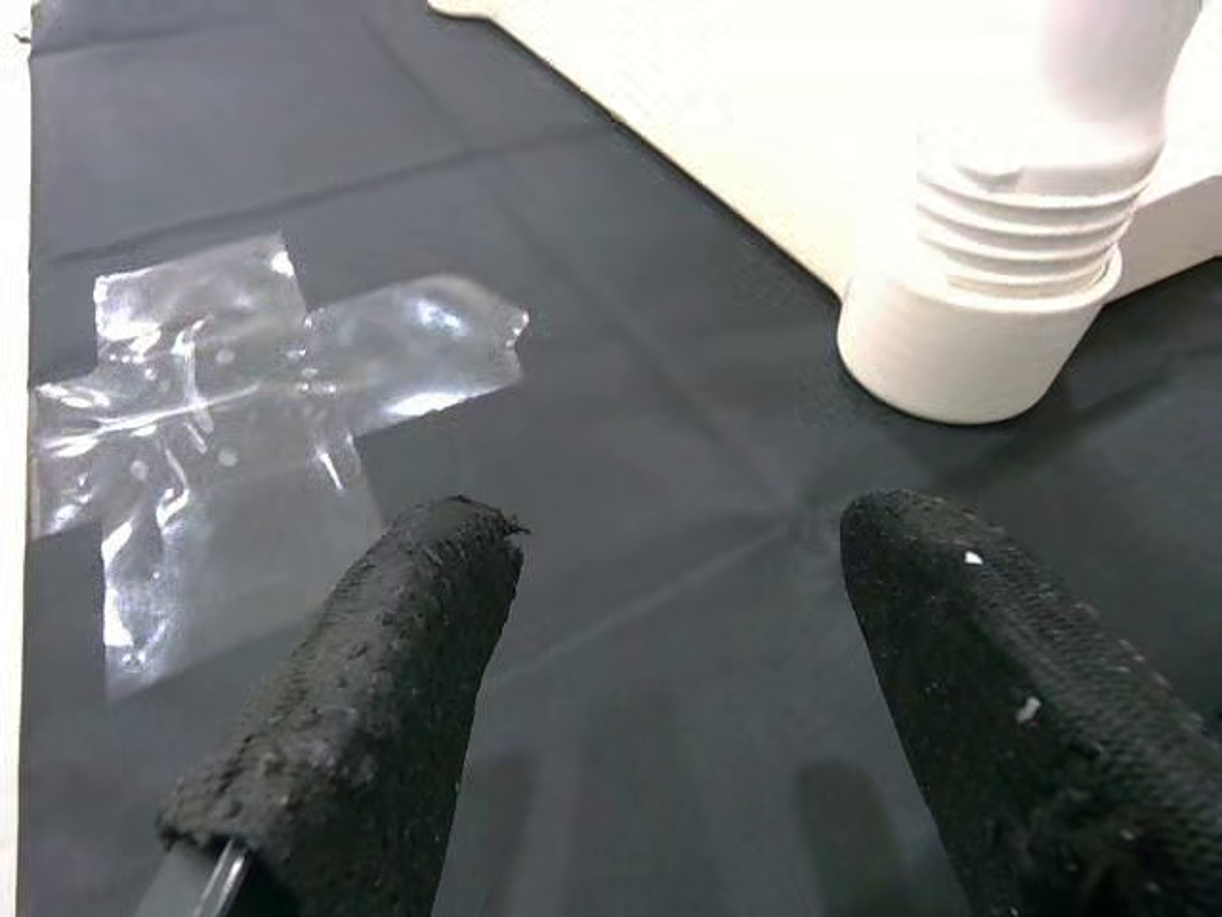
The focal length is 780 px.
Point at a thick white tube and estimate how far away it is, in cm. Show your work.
Location: (986, 272)
Edges: (919, 161), (1125, 230)
Size in pixels = √((1125 − 919)² + (230 − 161)²) = 217 px
Real size ≈ 4.4 cm
Distance = focal length × real size / size in pixels = 780 × 4.4 / 217 = 15.8 cm
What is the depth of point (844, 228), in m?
0.219
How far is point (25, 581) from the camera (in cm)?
16.7
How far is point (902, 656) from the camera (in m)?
0.087
